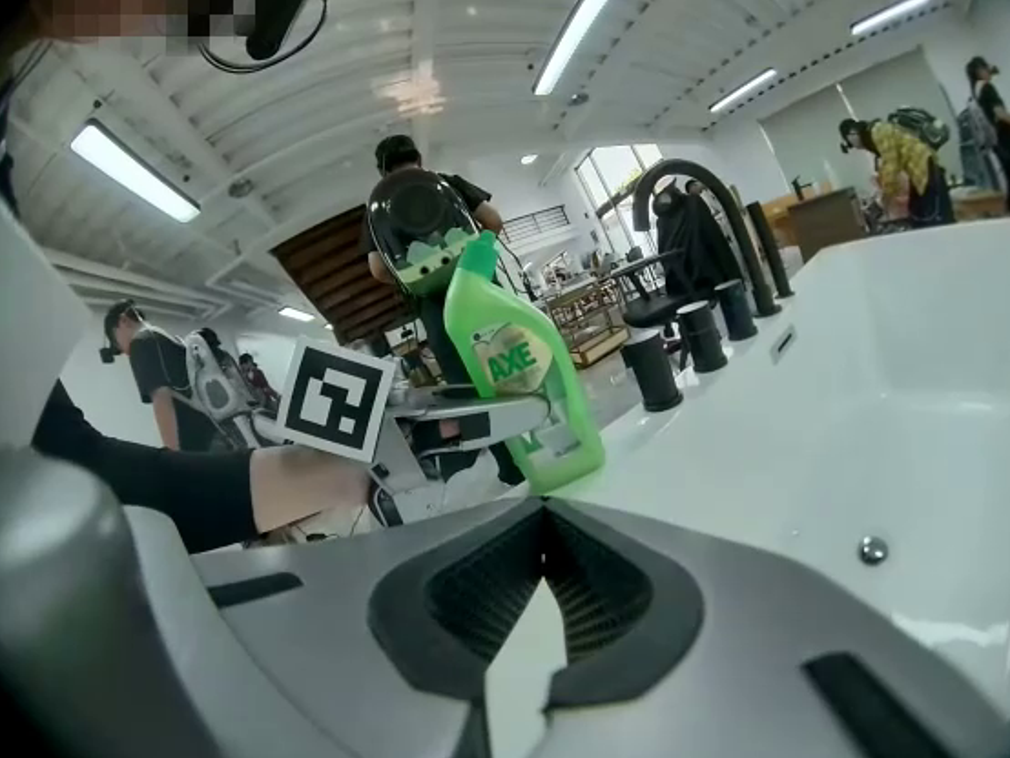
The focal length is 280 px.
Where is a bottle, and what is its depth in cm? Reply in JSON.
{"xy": [513, 350], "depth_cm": 22.3}
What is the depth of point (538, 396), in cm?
22.6
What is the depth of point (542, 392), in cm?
23.2
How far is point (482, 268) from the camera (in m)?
0.216
